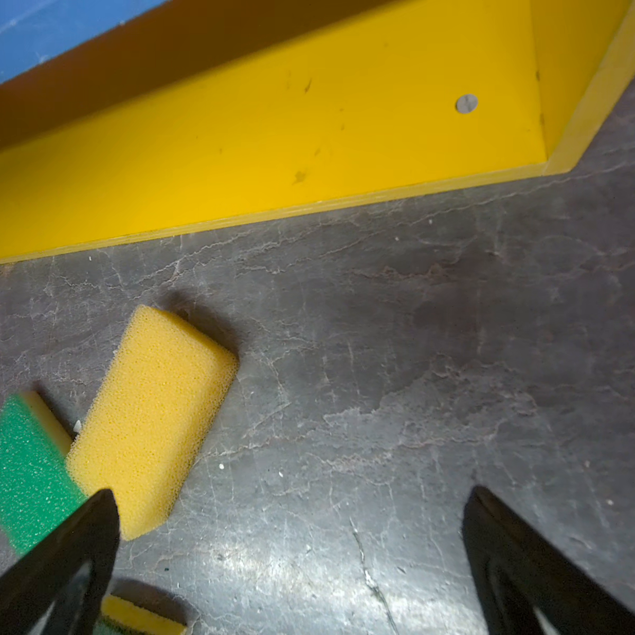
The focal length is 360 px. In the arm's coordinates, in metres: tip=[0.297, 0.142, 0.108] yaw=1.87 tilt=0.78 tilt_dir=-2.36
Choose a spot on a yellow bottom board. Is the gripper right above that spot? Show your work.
Yellow bottom board: at (250, 154)
Spot straight below the gripper: (366, 458)
Offset right in the picture ≈ -0.061 m
Offset up in the picture ≈ 0.165 m
Picture right, in the arm's axes = (cos(yaw), sin(yaw)) = (cos(1.87), sin(1.87)) = (-0.295, 0.956)
Picture up, in the arm's axes = (-sin(yaw), cos(yaw)) = (-0.956, -0.295)
Move = offset right × picture right + offset up × picture up = -0.061 × (-0.295, 0.956) + 0.165 × (-0.956, -0.295) = (-0.140, -0.107) m
Target = tip + move = (0.297, 0.142) + (-0.140, -0.107) = (0.157, 0.035) m
Distance to move = √((-0.140)² + (-0.107)²) = 0.176 m
Lined up (within 0.02 m)? 0.176 ≥ 0.02, so no
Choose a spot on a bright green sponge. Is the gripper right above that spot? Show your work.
Bright green sponge: at (25, 472)
Spot straight below the gripper: (366, 458)
Offset right in the picture ≈ -0.233 m
Offset up in the picture ≈ -0.022 m
Picture right, in the arm's axes = (cos(yaw), sin(yaw)) = (cos(1.87), sin(1.87)) = (-0.295, 0.956)
Picture up, in the arm's axes = (-sin(yaw), cos(yaw)) = (-0.956, -0.295)
Move = offset right × picture right + offset up × picture up = -0.233 × (-0.295, 0.956) + (-0.022) × (-0.956, -0.295) = (0.090, -0.216) m
Target = tip + move = (0.297, 0.142) + (0.090, -0.216) = (0.387, -0.074) m
Distance to move = √(0.090² + (-0.216)²) = 0.234 m
Lined up (within 0.02 m)? 0.234 ≥ 0.02, so no
